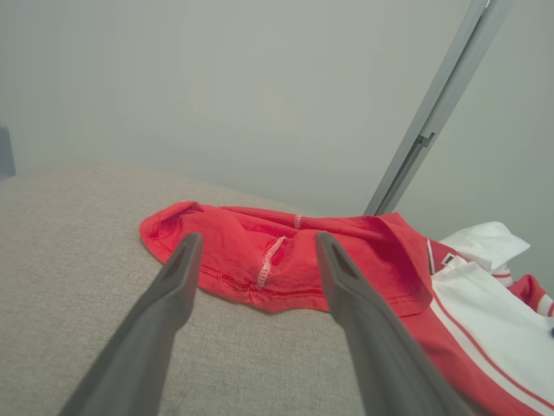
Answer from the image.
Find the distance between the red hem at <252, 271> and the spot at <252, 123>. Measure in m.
Roughly 0.494 metres in a straight line.
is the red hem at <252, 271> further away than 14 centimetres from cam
yes
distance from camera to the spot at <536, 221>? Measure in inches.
Close to 29.4 inches.
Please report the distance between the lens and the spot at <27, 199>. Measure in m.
The depth is 0.275 metres.
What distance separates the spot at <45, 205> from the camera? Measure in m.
Around 0.271 metres.
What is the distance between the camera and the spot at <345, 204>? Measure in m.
0.737 metres or so.
